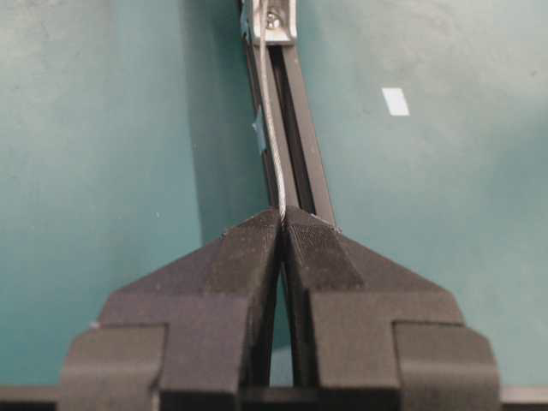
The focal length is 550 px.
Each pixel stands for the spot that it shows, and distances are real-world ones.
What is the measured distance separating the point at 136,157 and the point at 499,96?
7.71 inches

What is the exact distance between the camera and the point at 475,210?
0.26 m

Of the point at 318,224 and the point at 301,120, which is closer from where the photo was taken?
the point at 318,224

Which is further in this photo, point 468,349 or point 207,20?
point 207,20

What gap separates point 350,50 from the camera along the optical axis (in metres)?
0.30

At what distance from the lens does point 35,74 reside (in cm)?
26.0

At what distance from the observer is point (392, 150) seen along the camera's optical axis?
0.880 feet

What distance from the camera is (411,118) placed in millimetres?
279

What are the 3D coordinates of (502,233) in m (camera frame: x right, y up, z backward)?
(0.111, -0.015, -0.253)

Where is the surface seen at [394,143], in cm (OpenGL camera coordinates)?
(6.4, 2.9, -27.0)

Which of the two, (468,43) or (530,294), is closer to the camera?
(530,294)

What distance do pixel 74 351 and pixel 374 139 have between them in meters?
0.21

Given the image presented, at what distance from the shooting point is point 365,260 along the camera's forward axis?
119 mm

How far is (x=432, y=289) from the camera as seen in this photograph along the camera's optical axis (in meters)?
0.10

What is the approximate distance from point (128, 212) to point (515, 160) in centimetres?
19.1

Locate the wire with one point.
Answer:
(272, 128)

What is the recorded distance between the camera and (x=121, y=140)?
0.816ft

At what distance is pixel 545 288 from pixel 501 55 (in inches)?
5.54
